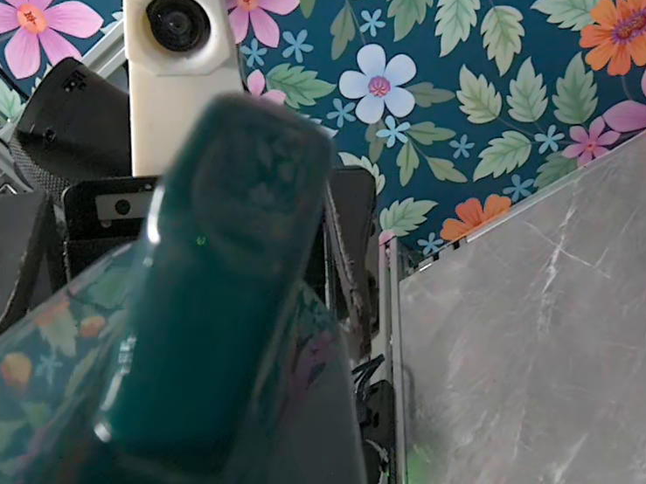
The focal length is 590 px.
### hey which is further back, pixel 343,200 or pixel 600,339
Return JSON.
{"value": "pixel 600,339"}

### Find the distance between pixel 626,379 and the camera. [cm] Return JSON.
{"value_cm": 43.7}

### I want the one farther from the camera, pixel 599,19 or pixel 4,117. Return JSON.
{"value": "pixel 4,117"}

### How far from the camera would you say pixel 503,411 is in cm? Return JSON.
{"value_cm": 49.7}

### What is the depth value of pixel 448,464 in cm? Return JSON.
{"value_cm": 50.1}

